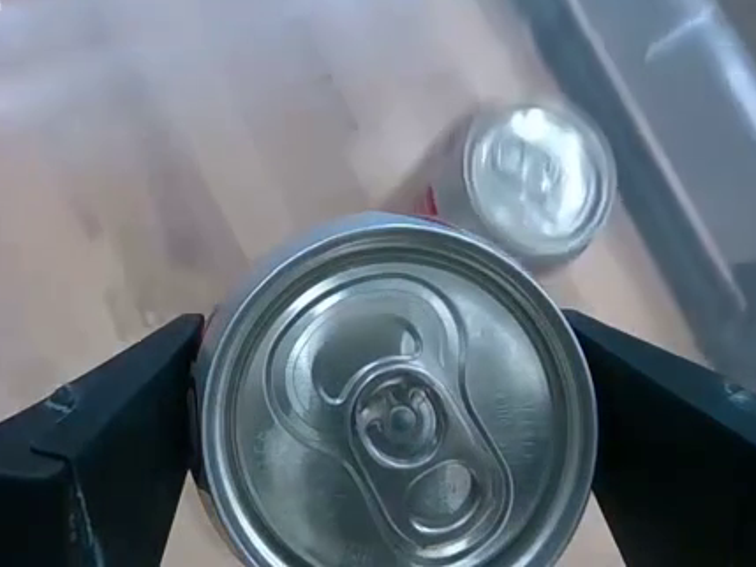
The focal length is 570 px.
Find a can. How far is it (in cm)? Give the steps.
Pixel: (395, 423)
Endpoints: (196, 390), (591, 388)
Apparent size = √((591 − 196)² + (390 − 388)²) = 395 px
Physical size ≈ 6.0 cm
Distance = focal length × physical size ÷ apparent size = 570 × 6.0 ÷ 395 = 8.7 cm
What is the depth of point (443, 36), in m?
0.343
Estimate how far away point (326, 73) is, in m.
0.325
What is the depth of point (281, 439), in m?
0.081
